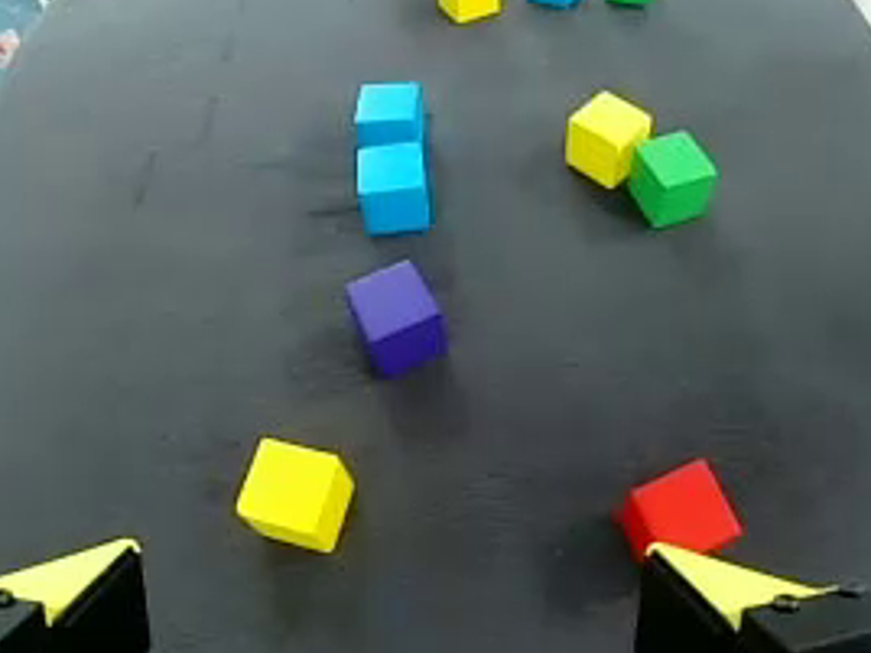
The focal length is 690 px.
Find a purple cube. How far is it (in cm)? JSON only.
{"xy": [398, 313], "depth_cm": 26.6}
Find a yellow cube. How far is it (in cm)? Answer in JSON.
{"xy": [297, 492], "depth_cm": 23.0}
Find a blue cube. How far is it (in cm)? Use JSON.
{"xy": [391, 173], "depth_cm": 30.8}
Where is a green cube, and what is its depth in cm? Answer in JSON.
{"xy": [671, 183], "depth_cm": 28.4}
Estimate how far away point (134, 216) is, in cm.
35.9
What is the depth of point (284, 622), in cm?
23.2
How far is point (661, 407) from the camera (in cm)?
25.9
